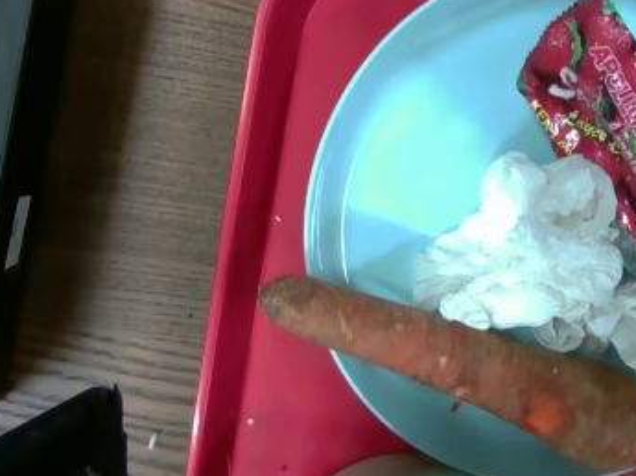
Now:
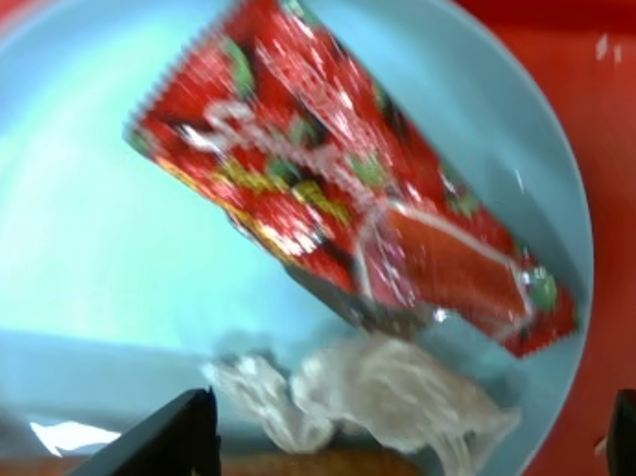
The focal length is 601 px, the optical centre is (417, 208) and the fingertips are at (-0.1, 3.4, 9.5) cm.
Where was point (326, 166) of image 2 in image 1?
[614, 134]
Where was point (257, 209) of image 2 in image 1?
[582, 151]
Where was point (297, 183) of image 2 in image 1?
[607, 139]
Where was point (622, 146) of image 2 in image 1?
out of view
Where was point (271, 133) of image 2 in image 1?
[589, 100]
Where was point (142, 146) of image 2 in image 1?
[523, 86]
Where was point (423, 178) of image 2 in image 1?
out of view
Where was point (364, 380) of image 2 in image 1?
[624, 315]
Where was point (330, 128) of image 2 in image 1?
[618, 107]
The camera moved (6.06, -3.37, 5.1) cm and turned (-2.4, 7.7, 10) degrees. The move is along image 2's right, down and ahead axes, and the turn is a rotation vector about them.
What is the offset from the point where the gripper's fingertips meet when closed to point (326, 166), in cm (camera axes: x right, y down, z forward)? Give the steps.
Same point in image 1: (614, 134)
Lens distortion: small
Without the rotation = (614, 134) rotated by (2.4, -7.7, -10) degrees = (512, 86)
Disparity in x = 512 − 326 = 186 px
Pixels from centre = 512 − 417 = 95 px
Depth = (focal length × move right − pixels from centre × move ahead) ÷ disparity = (601 × 6.06 − 95 × 5.1) ÷ 186 = (3642.06 − 484.5) ÷ 186 = 3157.56 ÷ 186 = 17.0 cm
Right of the camera = (x − centre x) × depth ÷ focal length = (326 − 417) × 17.0 ÷ 601 = -2.6 cm
Down from the camera = (y − centre y) × depth ÷ focal length = (166 − 208) × 17.0 ÷ 601 = -1.2 cm
From the fingertips = (right, down, depth) − fingertips = (-2.6, -1.2, 17.0) − (-0.1, 3.4, 9.5) = (-2.5, -4.6, 7.5) cm
If I closed now, would that point be between the fingertips? no
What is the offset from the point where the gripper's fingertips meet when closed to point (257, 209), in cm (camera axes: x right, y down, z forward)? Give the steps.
Same point in image 1: (582, 151)
Lens distortion: small
Without the rotation = (582, 151) rotated by (2.4, -7.7, -10) degrees = (485, 107)
Disparity in x = 485 − 257 = 228 px
Pixels from centre = 485 − 417 = 68 px
Depth = (focal length × move right − pixels from centre × move ahead) ÷ disparity = (601 × 6.06 − 68 × 5.1) ÷ 228 = (3642.06 − 346.8) ÷ 228 = 3295.26 ÷ 228 = 14.5 cm
Right of the camera = (x − centre x) × depth ÷ focal length = (257 − 417) × 14.5 ÷ 601 = -3.9 cm
Down from the camera = (y − centre y) × depth ÷ focal length = (209 − 208) × 14.5 ÷ 601 = 0.0 cm
From the fingertips = (right, down, depth) − fingertips = (-3.9, 0.0, 14.5) − (-0.1, 3.4, 9.5) = (-3.8, -3.4, 5.0) cm
If I closed now, would that point be between the fingertips? no
